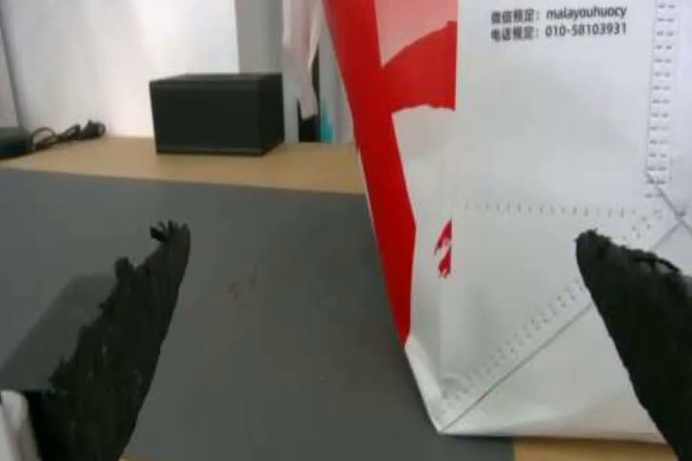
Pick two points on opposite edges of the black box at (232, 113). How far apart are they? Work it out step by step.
Actual span ≈ 22.7 cm
Edges: (153, 115), (283, 113)
Span in pixels = √((283 − 153)² + (115 − 113)²) = 130 px
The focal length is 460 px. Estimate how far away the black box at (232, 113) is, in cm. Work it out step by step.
Distance = focal length × actual span ÷ span in pixels = 460 × 22.7 ÷ 130 = 80.3 cm
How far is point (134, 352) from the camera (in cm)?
9.9
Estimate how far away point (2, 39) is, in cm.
97.0
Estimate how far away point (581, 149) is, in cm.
22.1
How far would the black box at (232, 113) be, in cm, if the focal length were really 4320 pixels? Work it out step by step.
Distance = focal length × actual span ÷ span in pixels = 4320 × 22.7 ÷ 130 = 754.3 cm
